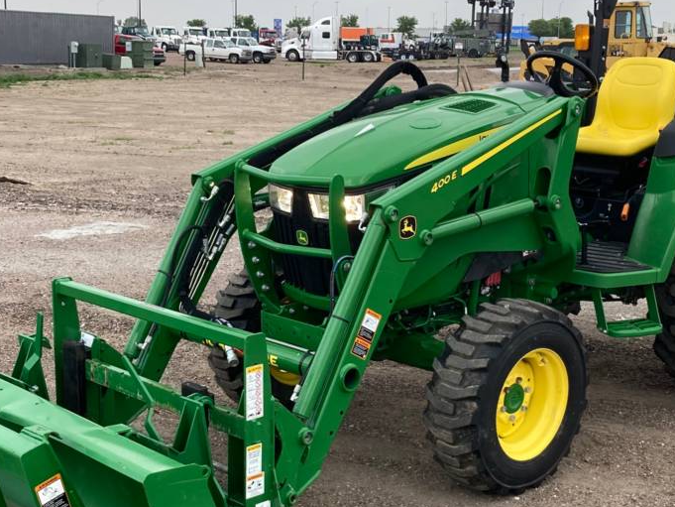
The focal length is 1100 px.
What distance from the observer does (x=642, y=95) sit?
5689mm

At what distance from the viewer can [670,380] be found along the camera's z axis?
20.0 feet

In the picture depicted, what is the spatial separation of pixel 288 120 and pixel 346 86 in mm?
14673

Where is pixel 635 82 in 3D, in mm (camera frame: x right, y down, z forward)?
(1557, -888, 5755)

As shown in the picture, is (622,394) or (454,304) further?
(622,394)

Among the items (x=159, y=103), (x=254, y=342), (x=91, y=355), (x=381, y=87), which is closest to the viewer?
(x=254, y=342)

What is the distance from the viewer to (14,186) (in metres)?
12.9

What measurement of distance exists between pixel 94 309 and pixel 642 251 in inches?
159

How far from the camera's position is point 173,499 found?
10.9 ft

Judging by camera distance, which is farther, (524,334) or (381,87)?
(381,87)

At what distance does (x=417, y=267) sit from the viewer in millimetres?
4396

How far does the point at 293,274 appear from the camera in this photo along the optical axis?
475cm

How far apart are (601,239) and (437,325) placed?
1427mm

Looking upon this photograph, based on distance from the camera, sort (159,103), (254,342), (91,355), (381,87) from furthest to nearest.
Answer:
1. (159,103)
2. (381,87)
3. (91,355)
4. (254,342)

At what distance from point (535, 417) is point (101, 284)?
14.5 feet

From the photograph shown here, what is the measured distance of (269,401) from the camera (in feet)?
12.1

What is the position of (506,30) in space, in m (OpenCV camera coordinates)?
(1.22, -1.60, 7.96)

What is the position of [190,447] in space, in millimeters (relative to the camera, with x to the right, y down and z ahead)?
(-494, 655, 3686)

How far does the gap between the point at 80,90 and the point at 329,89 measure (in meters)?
8.12

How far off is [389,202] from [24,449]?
62.3 inches

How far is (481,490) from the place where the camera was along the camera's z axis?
443cm

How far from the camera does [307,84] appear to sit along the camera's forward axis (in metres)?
37.6
